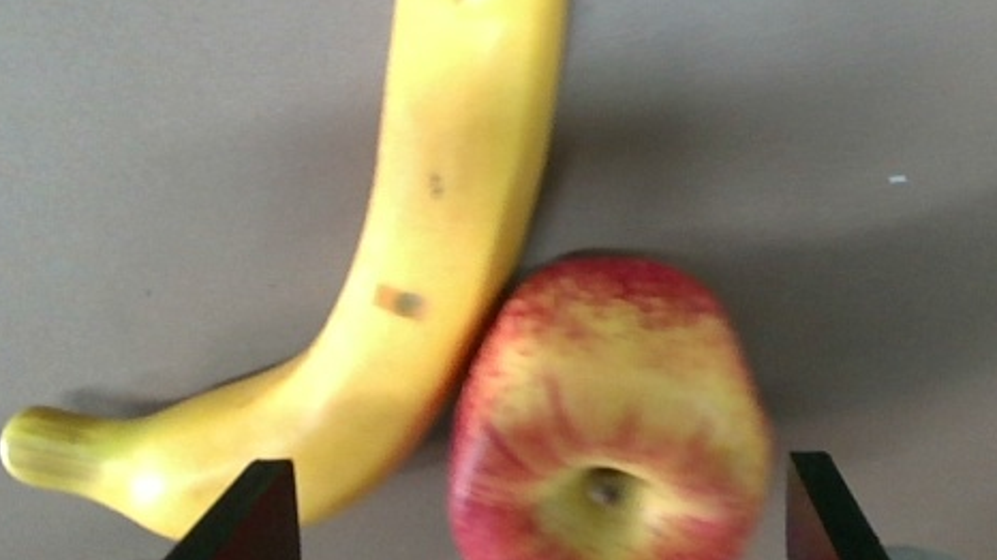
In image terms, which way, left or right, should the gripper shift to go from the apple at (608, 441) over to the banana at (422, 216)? left
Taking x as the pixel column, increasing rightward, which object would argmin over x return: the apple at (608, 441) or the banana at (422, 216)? the banana
